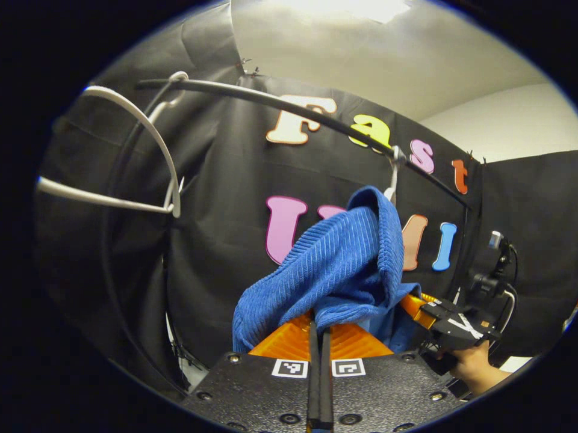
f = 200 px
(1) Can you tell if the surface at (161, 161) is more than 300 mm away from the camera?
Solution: yes
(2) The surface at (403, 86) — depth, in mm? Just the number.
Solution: 1291
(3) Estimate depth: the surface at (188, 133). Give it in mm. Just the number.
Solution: 517
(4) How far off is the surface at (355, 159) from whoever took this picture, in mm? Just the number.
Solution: 715
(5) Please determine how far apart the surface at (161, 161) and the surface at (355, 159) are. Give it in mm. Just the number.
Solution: 697
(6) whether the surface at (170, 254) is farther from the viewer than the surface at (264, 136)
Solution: no
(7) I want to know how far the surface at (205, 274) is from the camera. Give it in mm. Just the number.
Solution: 587
